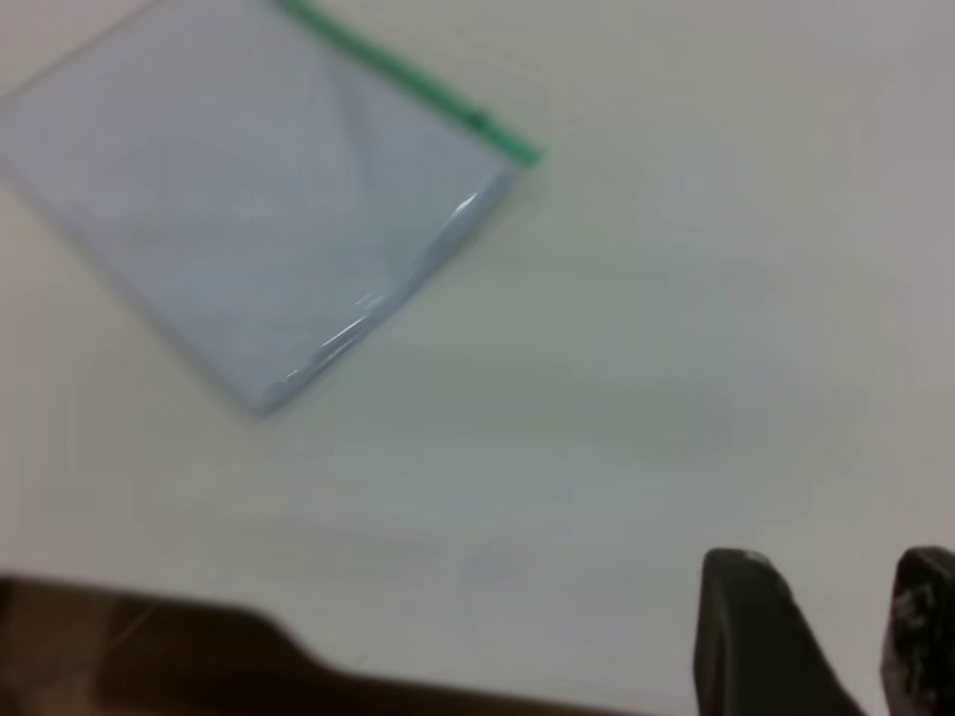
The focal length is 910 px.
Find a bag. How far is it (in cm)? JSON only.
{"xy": [254, 196], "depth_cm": 58.0}
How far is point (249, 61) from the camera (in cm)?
62.9
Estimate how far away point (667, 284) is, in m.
0.54
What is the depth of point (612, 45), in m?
0.62
